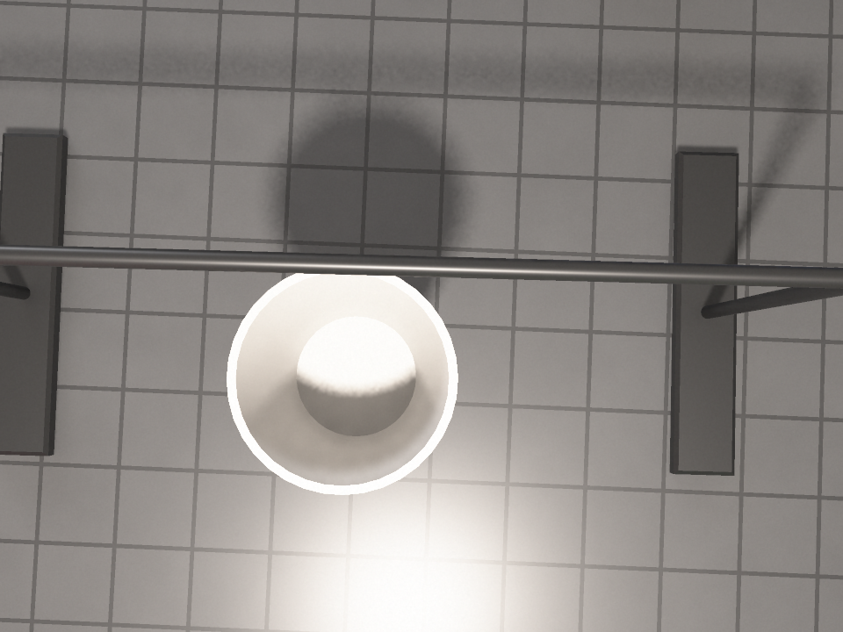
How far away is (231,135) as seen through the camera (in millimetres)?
541

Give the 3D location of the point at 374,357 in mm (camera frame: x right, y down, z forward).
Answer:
(-19, 17, 424)

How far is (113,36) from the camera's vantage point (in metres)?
0.54

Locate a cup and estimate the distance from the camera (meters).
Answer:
(342, 381), 0.423 meters

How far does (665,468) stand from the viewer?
0.53 m

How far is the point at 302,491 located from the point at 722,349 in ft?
0.72

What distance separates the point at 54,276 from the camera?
20.74 inches

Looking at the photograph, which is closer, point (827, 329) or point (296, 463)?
point (296, 463)

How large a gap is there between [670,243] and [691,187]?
1.19 inches

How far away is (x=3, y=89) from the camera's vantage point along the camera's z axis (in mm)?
542

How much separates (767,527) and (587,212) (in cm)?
18.1

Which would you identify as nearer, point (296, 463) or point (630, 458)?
point (296, 463)

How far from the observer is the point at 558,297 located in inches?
21.11

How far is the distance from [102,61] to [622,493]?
13.49 inches

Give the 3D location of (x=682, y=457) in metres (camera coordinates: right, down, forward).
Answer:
(0.128, 0.069, 0.520)

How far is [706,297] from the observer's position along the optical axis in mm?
524

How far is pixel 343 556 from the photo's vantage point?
0.53 metres

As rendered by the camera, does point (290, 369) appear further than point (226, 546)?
No
